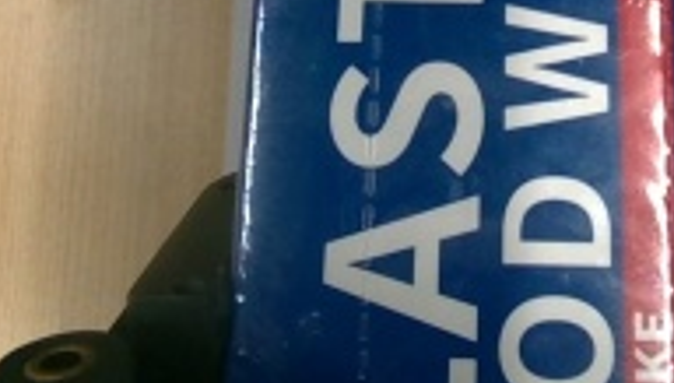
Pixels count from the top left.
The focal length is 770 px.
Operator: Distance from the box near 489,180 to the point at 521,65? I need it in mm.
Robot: 12 millimeters
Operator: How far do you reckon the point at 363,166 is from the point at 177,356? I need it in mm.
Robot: 25 millimeters
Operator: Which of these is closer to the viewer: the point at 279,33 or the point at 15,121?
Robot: the point at 279,33
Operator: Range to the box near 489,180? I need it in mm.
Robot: 73 millimeters
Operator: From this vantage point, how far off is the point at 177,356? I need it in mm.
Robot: 76 millimeters
